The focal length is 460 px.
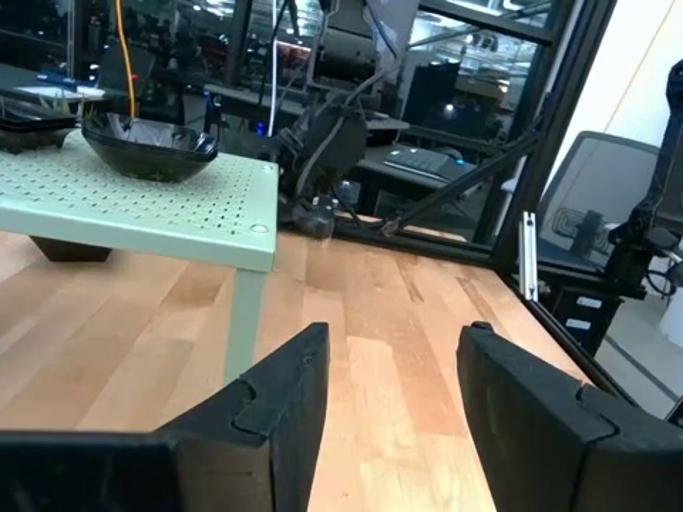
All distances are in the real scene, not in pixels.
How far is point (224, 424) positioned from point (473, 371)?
0.174 ft

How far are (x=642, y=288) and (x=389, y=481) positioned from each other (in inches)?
30.75

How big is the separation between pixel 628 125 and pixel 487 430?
2.917 metres

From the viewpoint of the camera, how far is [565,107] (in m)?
0.708

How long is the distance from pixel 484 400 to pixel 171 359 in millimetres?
332

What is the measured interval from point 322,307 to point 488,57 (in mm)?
2166

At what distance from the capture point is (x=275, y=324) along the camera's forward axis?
0.452 metres

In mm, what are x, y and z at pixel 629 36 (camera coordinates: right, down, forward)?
(1542, -1177, 2453)

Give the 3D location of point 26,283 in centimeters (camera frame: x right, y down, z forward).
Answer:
(-29.2, 2.6, 42.2)

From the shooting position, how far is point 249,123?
124.8cm

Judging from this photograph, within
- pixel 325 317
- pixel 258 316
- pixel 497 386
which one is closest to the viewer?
pixel 497 386

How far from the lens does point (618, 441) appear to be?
0.055 meters

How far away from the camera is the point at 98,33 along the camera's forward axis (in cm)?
245.2

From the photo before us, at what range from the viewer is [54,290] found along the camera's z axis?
0.423 metres

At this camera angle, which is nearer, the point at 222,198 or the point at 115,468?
the point at 115,468

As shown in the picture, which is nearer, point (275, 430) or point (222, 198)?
point (275, 430)

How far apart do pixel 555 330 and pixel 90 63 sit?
9.118 ft

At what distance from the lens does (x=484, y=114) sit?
2368mm

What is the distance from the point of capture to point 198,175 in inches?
13.73

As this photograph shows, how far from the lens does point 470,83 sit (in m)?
2.301

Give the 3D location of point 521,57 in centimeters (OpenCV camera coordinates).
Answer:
(89.1, -98.4, 227.8)

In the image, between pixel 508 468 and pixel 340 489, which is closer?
pixel 508 468

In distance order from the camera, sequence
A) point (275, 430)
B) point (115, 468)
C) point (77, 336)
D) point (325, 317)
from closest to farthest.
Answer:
point (115, 468), point (275, 430), point (77, 336), point (325, 317)
